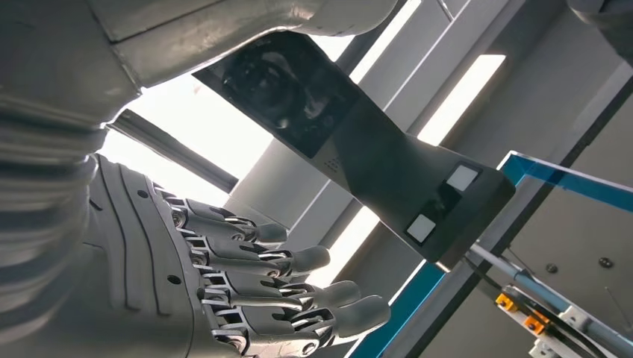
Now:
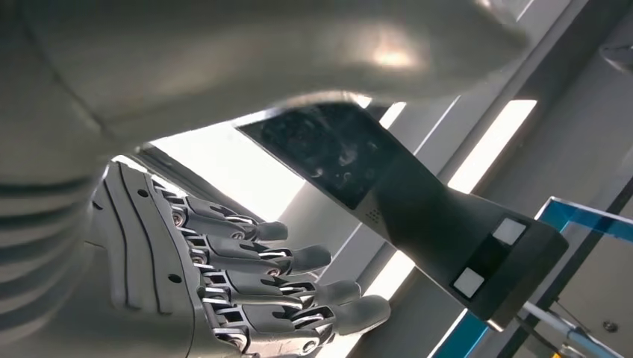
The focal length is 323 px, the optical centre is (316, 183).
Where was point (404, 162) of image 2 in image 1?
[363, 109]
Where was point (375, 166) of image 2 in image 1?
[334, 113]
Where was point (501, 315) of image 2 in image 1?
[448, 257]
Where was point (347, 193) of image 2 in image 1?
[306, 142]
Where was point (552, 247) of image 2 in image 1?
[500, 192]
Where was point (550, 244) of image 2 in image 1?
[499, 189]
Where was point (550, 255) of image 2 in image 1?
[497, 200]
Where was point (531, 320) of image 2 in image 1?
[484, 266]
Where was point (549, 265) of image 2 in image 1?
[495, 210]
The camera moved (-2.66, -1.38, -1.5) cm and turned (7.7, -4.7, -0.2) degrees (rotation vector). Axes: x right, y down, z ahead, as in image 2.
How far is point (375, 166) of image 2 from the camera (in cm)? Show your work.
In image 1: (334, 113)
Lens distortion: small
With the camera's turn undone = (334, 113) rotated by (-7.7, 4.7, 0.2) degrees = (360, 157)
Parallax in x = 360 - 375 = -15 px
Pixels from centre = 360 - 316 = 44 px
Depth = (focal length * move right - pixels from centre * move ahead) / parallax = (323 * (-2.66) - 44 * (-1.5)) / (-15) = (-859.18 - (-66)) / (-15) = -793.18 / (-15) = 52.9 cm
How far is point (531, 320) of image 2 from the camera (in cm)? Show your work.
In image 1: (484, 266)
Lens distortion: small
With the camera's turn undone = (484, 266) rotated by (-7.7, 4.7, 0.2) degrees = (528, 320)
Parallax in x = 528 - 531 = -3 px, too small to triangulate
Depth by eye ≈ 155.7 cm
